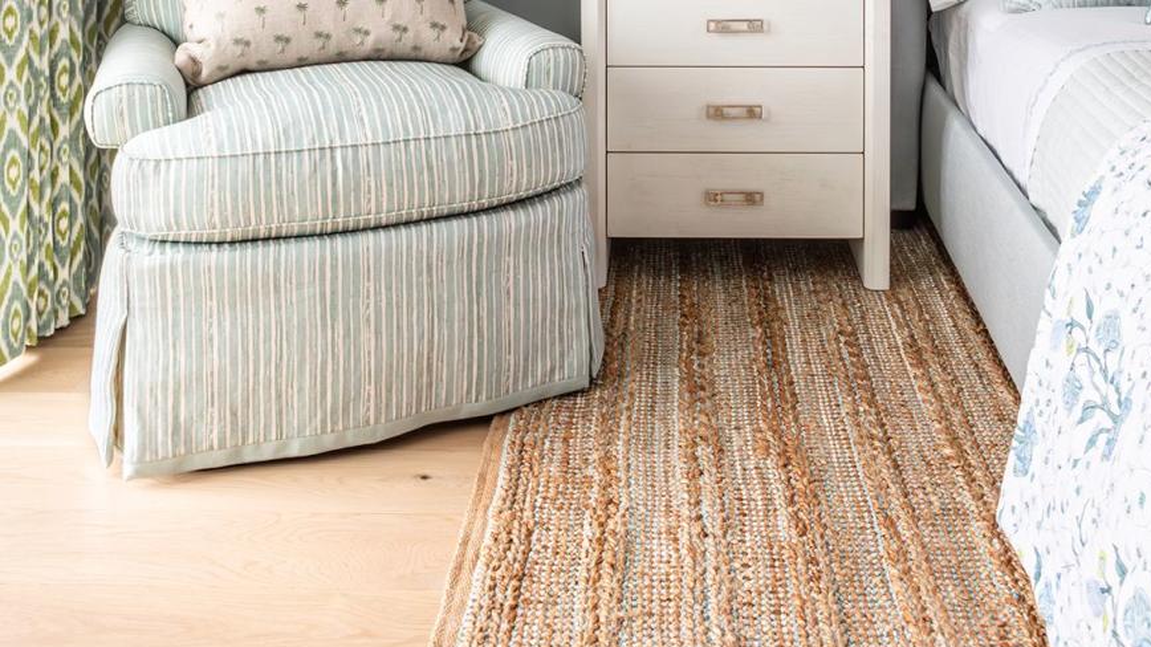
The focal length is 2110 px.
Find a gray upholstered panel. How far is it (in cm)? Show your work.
Location: (985, 228)
Edge pixels: (930, 77), (1023, 379)
Size in the image = sqrt((1023 - 930)**2 + (379 - 77)**2) = 316 px
True size ~ 54.8 cm
Depth = focal length * true size / size in the image = 2110 * 54.8 / 316 = 365.9 cm
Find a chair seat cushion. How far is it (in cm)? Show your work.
Location: (342, 154)
Edge pixels: (116, 178), (581, 126)
Size in the image = sqrt((581 - 116)**2 + (178 - 126)**2) = 468 px
True size ~ 71.4 cm
Depth = focal length * true size / size in the image = 2110 * 71.4 / 468 = 321.9 cm
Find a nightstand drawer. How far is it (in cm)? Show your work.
Location: (736, 194)
Edge pixels: (609, 194), (861, 196)
Size in the image = sqrt((861 - 609)**2 + (196 - 194)**2) = 252 px
True size ~ 48.8 cm
Depth = focal length * true size / size in the image = 2110 * 48.8 / 252 = 408.6 cm
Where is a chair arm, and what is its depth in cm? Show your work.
Location: (134, 88)
Edge pixels: (108, 147), (159, 32)
Size in the image = sqrt((159 - 108)**2 + (147 - 32)**2) = 126 px
True size ~ 19.2 cm
Depth = focal length * true size / size in the image = 2110 * 19.2 / 126 = 321.5 cm
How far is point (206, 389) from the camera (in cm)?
321.3
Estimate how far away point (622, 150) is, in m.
4.071
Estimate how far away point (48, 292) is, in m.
3.747
